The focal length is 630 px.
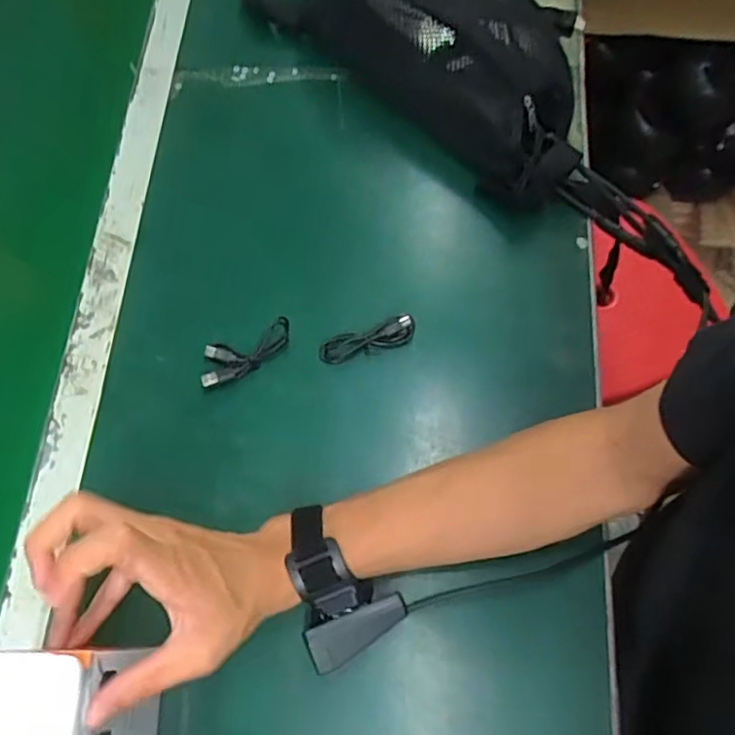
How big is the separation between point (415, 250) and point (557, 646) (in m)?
0.326

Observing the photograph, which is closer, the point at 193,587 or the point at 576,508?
the point at 193,587

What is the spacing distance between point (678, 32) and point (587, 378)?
0.768 metres

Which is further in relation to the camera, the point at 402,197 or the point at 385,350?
the point at 402,197

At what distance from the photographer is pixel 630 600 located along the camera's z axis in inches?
17.35

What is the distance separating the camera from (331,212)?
0.564 m

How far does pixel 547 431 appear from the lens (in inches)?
16.01

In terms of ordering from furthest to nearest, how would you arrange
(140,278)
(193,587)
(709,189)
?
(709,189) → (140,278) → (193,587)

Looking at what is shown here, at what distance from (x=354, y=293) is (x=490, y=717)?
0.326 m

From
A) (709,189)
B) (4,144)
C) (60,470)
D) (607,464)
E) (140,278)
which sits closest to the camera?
(607,464)

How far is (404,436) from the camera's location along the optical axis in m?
0.480

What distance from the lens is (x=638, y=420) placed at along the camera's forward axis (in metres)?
0.379

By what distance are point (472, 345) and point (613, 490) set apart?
16.4cm

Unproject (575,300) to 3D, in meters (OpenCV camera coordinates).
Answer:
(0.168, -0.053, 0.519)

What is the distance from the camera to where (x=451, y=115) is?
1.809ft

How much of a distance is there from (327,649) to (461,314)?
0.275 metres

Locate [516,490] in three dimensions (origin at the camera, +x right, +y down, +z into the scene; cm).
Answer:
(9.3, 7.8, 39.5)

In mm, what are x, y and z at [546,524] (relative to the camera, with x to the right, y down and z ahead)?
(114, 101, 402)

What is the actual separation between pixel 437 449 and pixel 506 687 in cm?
16.7

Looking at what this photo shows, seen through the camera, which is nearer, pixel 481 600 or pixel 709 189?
pixel 481 600

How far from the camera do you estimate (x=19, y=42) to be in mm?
830

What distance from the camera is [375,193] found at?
56.7 cm

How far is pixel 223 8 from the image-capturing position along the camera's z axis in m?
0.654
